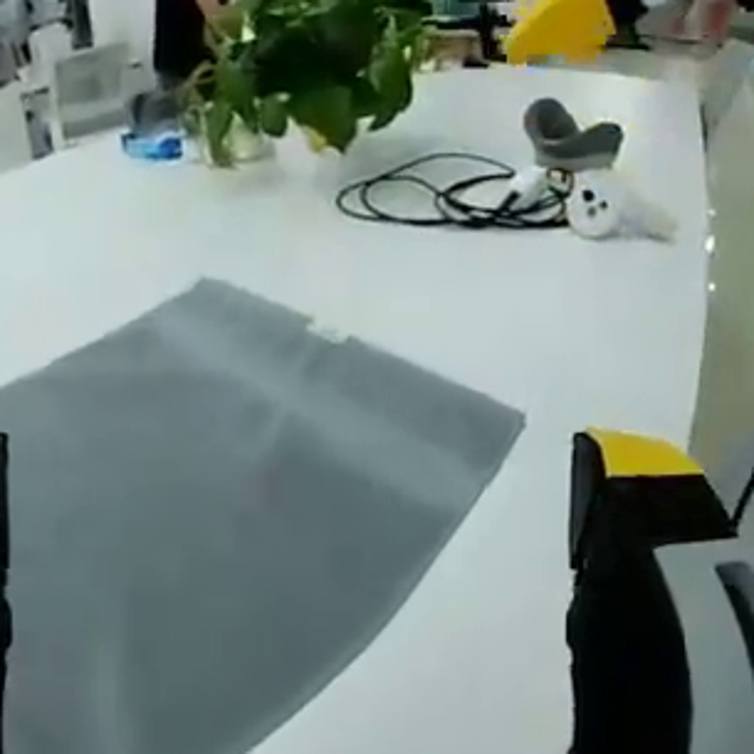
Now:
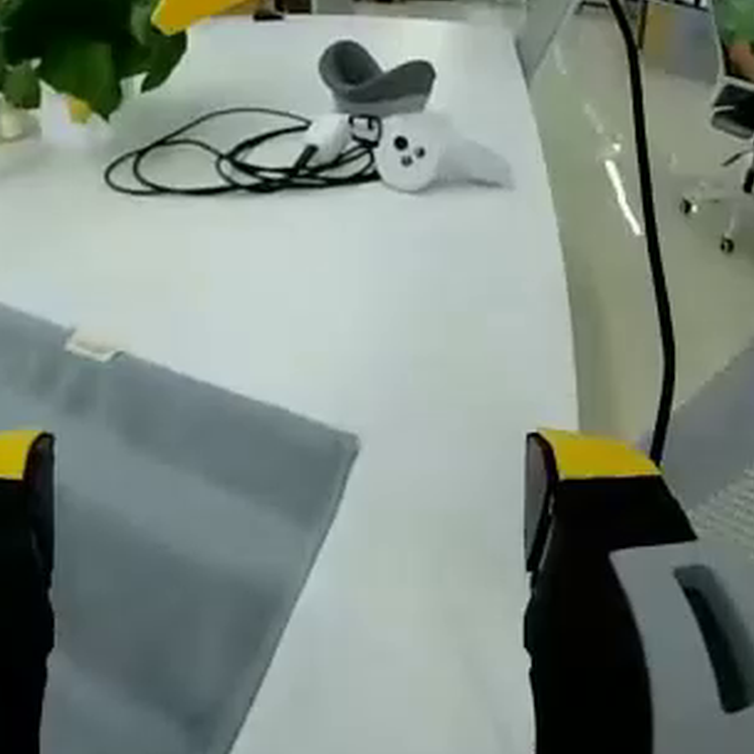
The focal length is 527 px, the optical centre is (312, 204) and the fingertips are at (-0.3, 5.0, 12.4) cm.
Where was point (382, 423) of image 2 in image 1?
[545, 406]
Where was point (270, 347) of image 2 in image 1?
[469, 345]
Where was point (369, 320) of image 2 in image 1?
[547, 334]
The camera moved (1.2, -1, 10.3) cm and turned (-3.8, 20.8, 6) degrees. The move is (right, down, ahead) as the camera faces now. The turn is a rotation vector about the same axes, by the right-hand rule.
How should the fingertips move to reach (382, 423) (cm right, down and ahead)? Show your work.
Match in image 1: (545, 406)
Lens distortion: too large to triangulate
Depth ≈ 26.7 cm
Right of the camera ≈ 3.8 cm
Down from the camera ≈ 11.9 cm
From the fingertips = (right, down, depth) - fingertips = (3.8, 11.9, 26.7) - (-0.3, 5.0, 12.4) = (4.1, 6.9, 14.3) cm
Between the fingers? no
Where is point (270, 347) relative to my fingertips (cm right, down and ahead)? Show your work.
Match in image 1: (469, 345)
Lens distortion: too large to triangulate
Depth ≈ 32.3 cm
Right of the camera ≈ -2.7 cm
Down from the camera ≈ 9.0 cm
From the fingertips = (right, down, depth) - fingertips = (-2.7, 9.0, 32.3) - (-0.3, 5.0, 12.4) = (-2.4, 4.0, 19.9) cm
Between the fingers? no
